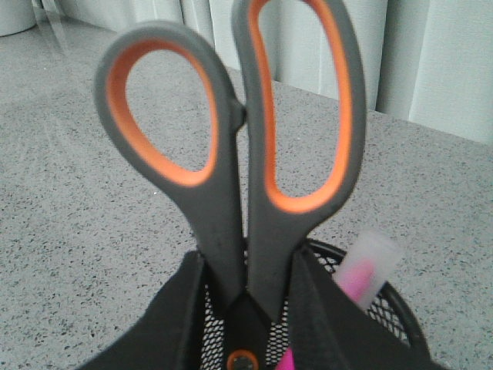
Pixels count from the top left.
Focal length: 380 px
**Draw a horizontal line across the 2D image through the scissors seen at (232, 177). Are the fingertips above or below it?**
Below.

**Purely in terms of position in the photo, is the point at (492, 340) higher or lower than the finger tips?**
Lower.

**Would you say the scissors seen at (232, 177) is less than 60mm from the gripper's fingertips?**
Yes.

